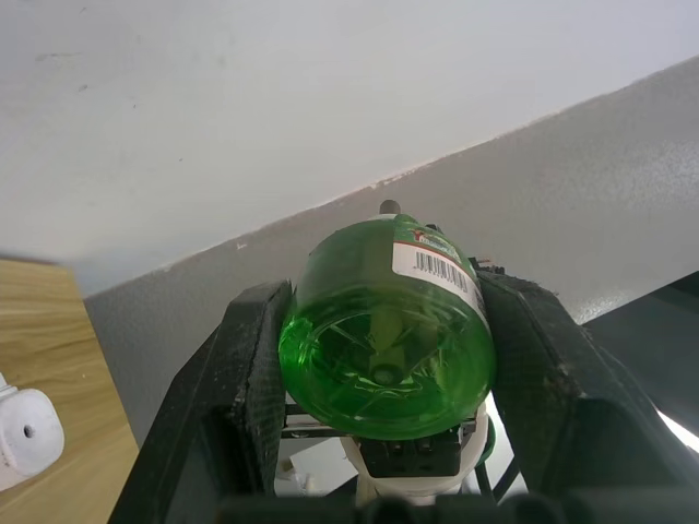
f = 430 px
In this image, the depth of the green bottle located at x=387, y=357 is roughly 81 millimetres.
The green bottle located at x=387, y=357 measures 39 millimetres across.
